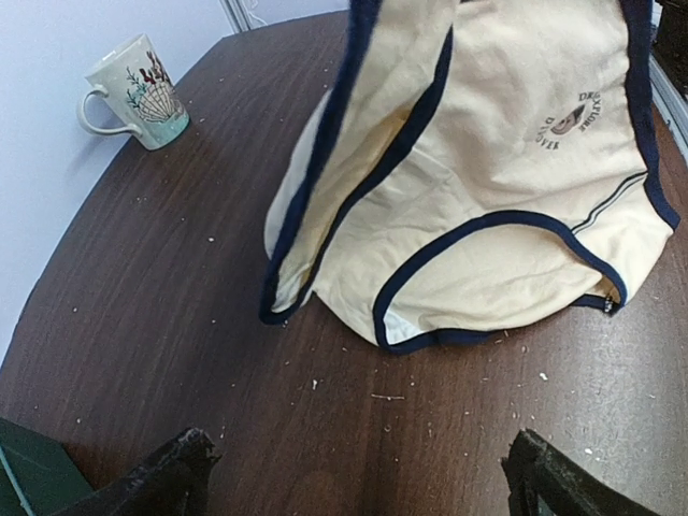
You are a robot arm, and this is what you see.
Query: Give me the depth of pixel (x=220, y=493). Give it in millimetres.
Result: 180
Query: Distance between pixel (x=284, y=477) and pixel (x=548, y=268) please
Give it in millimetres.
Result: 197
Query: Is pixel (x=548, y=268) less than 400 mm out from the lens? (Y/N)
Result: Y
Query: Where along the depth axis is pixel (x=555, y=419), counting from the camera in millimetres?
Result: 161
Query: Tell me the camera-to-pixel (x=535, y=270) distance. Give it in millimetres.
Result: 197
